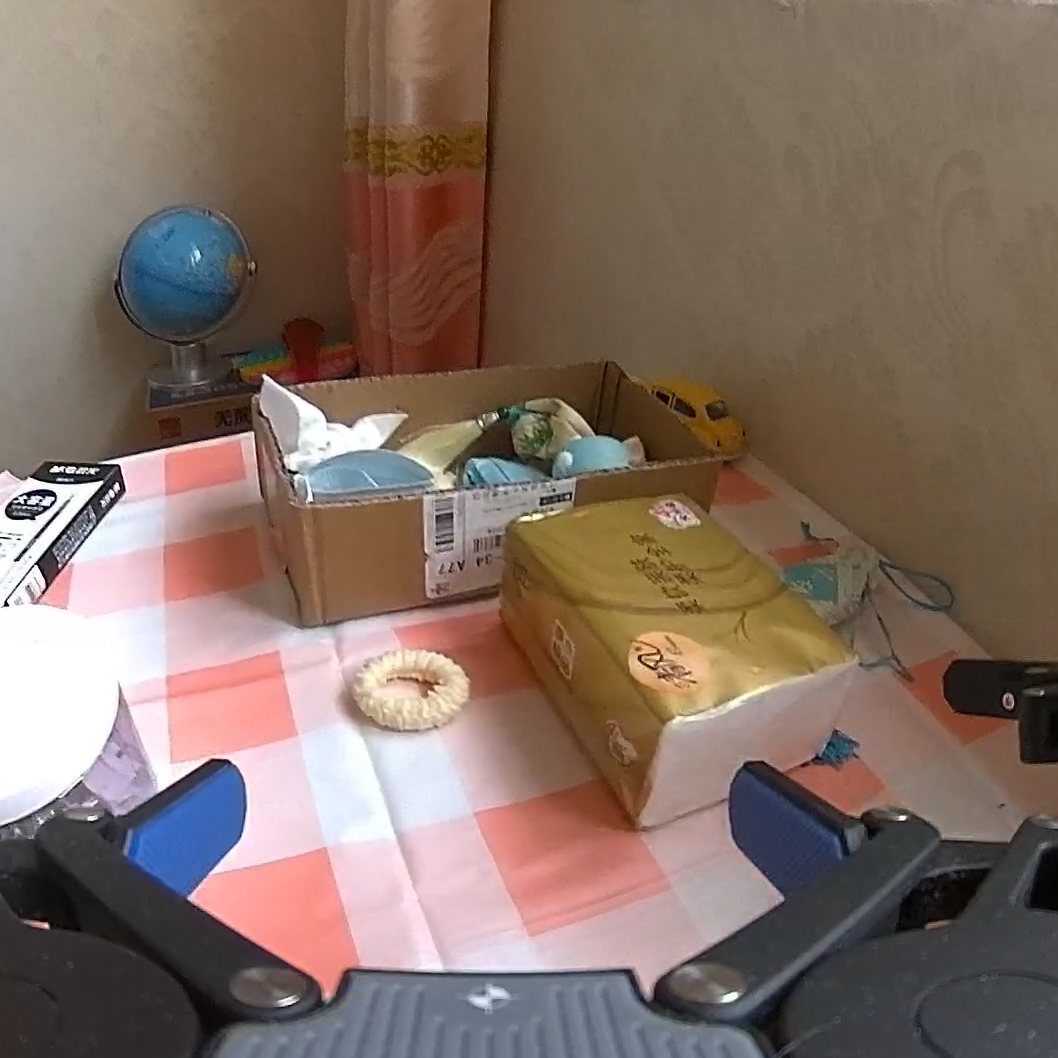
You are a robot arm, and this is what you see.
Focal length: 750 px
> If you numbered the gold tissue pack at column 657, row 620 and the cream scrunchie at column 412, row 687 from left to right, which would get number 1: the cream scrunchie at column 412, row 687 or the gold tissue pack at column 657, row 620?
the cream scrunchie
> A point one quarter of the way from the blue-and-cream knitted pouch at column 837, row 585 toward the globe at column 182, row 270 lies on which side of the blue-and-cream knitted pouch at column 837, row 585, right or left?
left
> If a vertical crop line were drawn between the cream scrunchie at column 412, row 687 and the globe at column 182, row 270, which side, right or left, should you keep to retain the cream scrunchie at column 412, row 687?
right
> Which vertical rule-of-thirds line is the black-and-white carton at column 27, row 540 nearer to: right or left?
left
